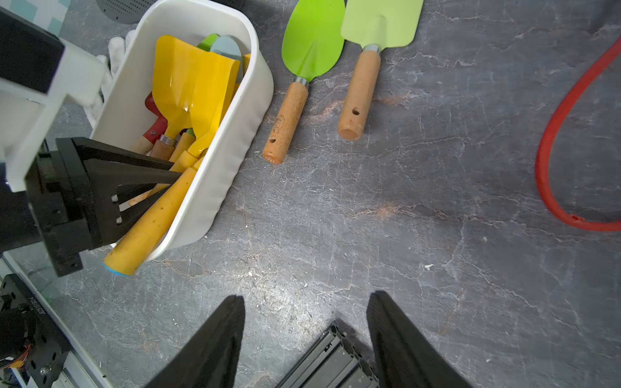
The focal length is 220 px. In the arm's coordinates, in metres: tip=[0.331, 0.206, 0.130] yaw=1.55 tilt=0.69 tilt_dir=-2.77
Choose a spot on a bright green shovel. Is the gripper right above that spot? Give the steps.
Bright green shovel: at (310, 43)
Spot straight below the gripper: (344, 266)
Offset right in the picture ≈ -0.031 m
Offset up in the picture ≈ 0.222 m
Picture right, in the arm's axes = (cos(yaw), sin(yaw)) = (cos(1.55), sin(1.55)) = (0.021, 1.000)
Picture up, in the arm's axes = (-sin(yaw), cos(yaw)) = (-1.000, 0.021)
Move = offset right × picture right + offset up × picture up = -0.031 × (0.021, 1.000) + 0.222 × (-1.000, 0.021) = (-0.223, -0.026) m
New position = tip + move = (0.331, 0.206) + (-0.223, -0.026) = (0.108, 0.180) m
Length of the move = √((-0.223)² + (-0.026)²) = 0.225 m
Lined up (within 0.02 m)? 0.225 ≥ 0.02, so no
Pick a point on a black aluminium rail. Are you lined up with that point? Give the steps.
Black aluminium rail: at (329, 363)
Spot straight below the gripper: (344, 266)
Offset right in the picture ≈ -0.012 m
Offset up in the picture ≈ -0.073 m
Picture right, in the arm's axes = (cos(yaw), sin(yaw)) = (cos(1.55), sin(1.55)) = (0.021, 1.000)
Picture up, in the arm's axes = (-sin(yaw), cos(yaw)) = (-1.000, 0.021)
Move = offset right × picture right + offset up × picture up = -0.012 × (0.021, 1.000) + (-0.073) × (-1.000, 0.021) = (0.073, -0.014) m
New position = tip + move = (0.331, 0.206) + (0.073, -0.014) = (0.404, 0.192) m
Length of the move = √(0.073² + (-0.014)²) = 0.074 m
Lined up (within 0.02 m)? 0.074 ≥ 0.02, so no
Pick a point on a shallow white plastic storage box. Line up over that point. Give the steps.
Shallow white plastic storage box: at (242, 111)
Spot straight below the gripper: (344, 266)
Offset right in the picture ≈ -0.088 m
Offset up in the picture ≈ 0.136 m
Picture right, in the arm's axes = (cos(yaw), sin(yaw)) = (cos(1.55), sin(1.55)) = (0.021, 1.000)
Picture up, in the arm's axes = (-sin(yaw), cos(yaw)) = (-1.000, 0.021)
Move = offset right × picture right + offset up × picture up = -0.088 × (0.021, 1.000) + 0.136 × (-1.000, 0.021) = (-0.138, -0.085) m
New position = tip + move = (0.331, 0.206) + (-0.138, -0.085) = (0.193, 0.121) m
Length of the move = √((-0.138)² + (-0.085)²) = 0.162 m
Already lined up (within 0.02 m)? 0.162 ≥ 0.02, so no
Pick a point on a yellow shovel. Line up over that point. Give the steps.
Yellow shovel: at (214, 93)
Spot straight below the gripper: (344, 266)
Offset right in the picture ≈ -0.130 m
Offset up in the picture ≈ 0.166 m
Picture right, in the arm's axes = (cos(yaw), sin(yaw)) = (cos(1.55), sin(1.55)) = (0.021, 1.000)
Picture up, in the arm's axes = (-sin(yaw), cos(yaw)) = (-1.000, 0.021)
Move = offset right × picture right + offset up × picture up = -0.130 × (0.021, 1.000) + 0.166 × (-1.000, 0.021) = (-0.169, -0.127) m
New position = tip + move = (0.331, 0.206) + (-0.169, -0.127) = (0.162, 0.079) m
Length of the move = √((-0.169)² + (-0.127)²) = 0.211 m
Already lined up (within 0.02 m)? 0.211 ≥ 0.02, so no
